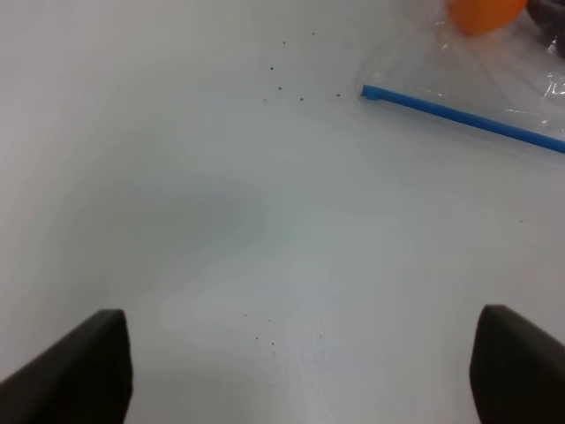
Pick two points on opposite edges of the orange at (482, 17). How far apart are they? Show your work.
Physical size ≈ 6.0 cm
Opposite edges: (451, 17), (515, 17)
Apparent size = 515 - 451 = 64 px
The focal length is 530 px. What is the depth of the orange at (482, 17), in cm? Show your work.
Depth = focal length * physical size / apparent size = 530 * 6.0 / 64 = 49.7 cm
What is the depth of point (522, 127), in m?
0.467
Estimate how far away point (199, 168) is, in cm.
42.8
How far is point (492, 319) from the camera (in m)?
0.112
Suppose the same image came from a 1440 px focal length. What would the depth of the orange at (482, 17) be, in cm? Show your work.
Depth = focal length * physical size / apparent size = 1440 * 6.0 / 64 = 135.0 cm
